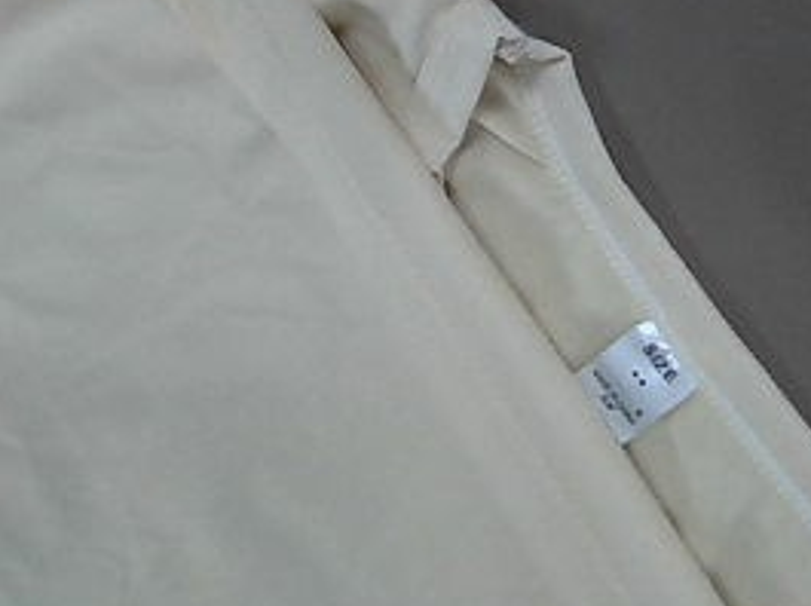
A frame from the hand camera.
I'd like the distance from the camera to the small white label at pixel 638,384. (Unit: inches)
13.4
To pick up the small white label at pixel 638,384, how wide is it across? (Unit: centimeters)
2.3
